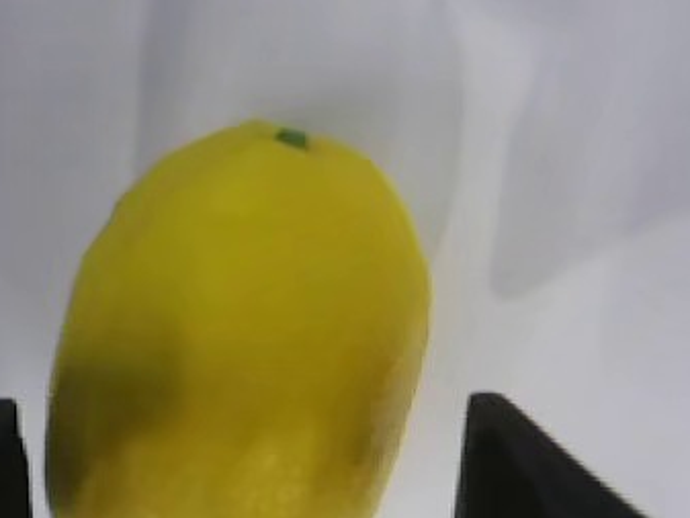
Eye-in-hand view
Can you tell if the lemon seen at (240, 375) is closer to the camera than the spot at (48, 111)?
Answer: yes
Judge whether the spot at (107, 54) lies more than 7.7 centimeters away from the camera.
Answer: yes
